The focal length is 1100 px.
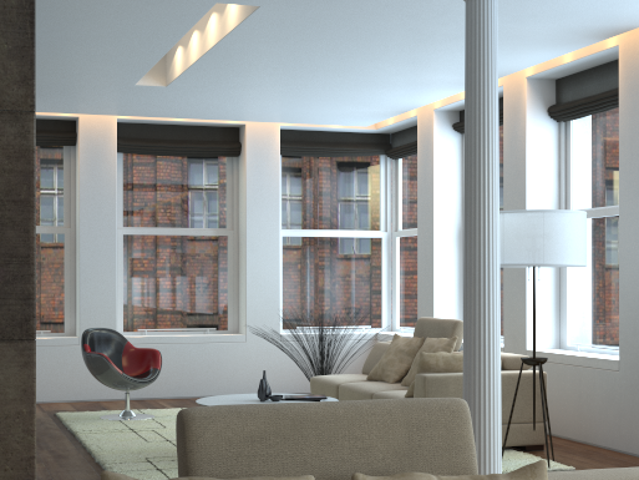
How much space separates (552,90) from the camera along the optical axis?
379 inches

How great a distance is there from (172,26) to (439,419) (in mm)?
5231

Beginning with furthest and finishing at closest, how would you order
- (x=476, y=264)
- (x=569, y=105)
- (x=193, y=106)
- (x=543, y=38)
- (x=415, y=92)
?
1. (x=193, y=106)
2. (x=415, y=92)
3. (x=569, y=105)
4. (x=543, y=38)
5. (x=476, y=264)

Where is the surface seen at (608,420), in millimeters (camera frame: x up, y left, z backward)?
(-1355, -2163, -8296)

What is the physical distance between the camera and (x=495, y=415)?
5194 millimetres

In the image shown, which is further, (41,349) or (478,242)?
(41,349)

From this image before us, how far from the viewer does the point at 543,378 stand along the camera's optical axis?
7.65 metres

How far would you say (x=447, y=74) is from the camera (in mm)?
9360

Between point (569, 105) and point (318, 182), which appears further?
point (318, 182)

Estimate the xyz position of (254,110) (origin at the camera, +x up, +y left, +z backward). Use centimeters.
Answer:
(131, 66, -1124)

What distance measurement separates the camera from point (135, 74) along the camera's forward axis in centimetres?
926

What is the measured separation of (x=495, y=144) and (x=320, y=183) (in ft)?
25.1

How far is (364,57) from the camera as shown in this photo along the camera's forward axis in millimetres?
8660

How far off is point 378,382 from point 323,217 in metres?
3.70

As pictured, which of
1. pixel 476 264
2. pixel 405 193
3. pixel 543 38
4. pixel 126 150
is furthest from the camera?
pixel 405 193

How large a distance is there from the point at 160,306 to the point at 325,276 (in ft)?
6.47

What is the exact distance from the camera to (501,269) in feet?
34.7

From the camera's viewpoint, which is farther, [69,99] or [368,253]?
[368,253]

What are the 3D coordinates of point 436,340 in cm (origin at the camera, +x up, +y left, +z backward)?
(-83, -96, -904)

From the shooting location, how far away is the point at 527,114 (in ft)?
31.3

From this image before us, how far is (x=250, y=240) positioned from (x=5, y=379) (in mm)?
7480

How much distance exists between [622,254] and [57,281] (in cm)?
622

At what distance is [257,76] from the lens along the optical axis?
370 inches
